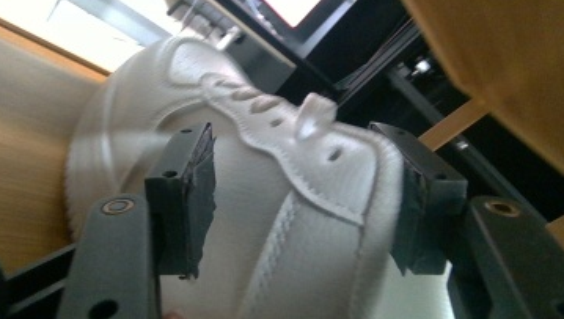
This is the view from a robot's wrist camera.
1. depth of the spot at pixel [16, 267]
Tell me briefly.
0.11 metres, roughly.
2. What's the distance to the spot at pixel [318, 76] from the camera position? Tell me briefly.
1.51 metres or so.
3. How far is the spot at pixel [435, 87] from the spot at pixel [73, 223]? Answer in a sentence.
My estimate is 1.45 metres.
